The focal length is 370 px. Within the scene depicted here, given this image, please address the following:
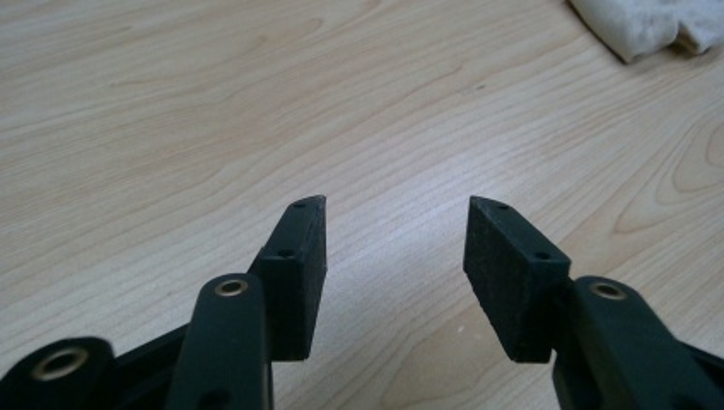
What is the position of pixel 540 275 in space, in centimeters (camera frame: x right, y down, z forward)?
(3.5, 1.4, 7.2)

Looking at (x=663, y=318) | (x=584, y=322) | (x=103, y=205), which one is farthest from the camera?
(x=103, y=205)

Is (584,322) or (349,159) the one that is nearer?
(584,322)

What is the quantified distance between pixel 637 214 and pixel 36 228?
0.28m

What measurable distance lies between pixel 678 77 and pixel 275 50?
10.05 inches

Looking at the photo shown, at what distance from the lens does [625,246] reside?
0.535ft

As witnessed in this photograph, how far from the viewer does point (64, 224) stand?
0.542ft

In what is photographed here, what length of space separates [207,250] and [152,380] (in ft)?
0.34

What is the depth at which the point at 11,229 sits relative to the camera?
0.16m

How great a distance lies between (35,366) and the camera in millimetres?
54

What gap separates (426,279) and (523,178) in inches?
2.98

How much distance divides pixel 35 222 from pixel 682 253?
288mm

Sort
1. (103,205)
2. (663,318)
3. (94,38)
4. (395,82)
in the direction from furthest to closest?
(94,38) > (395,82) > (103,205) > (663,318)

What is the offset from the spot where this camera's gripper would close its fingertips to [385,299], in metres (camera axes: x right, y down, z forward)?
(0.000, 0.030, 0.035)

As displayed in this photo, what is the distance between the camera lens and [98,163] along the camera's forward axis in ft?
0.61

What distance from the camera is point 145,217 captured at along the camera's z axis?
0.17 meters

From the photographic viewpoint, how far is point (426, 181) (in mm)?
182

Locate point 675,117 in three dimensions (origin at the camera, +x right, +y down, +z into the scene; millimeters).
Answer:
(179, -51, 210)

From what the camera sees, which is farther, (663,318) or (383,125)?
(383,125)

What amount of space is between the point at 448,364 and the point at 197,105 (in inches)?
7.31

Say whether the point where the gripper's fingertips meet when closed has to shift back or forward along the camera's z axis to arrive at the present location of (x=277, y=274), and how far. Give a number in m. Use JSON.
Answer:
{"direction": "back", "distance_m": 0.038}

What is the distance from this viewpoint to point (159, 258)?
157 mm

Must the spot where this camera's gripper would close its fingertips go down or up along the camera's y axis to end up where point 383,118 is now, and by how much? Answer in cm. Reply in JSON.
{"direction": "up", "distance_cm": 5.5}

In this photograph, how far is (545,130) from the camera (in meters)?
0.20

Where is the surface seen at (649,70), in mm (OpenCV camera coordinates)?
(183, -85, 234)

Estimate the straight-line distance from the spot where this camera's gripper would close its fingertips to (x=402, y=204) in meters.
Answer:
0.06
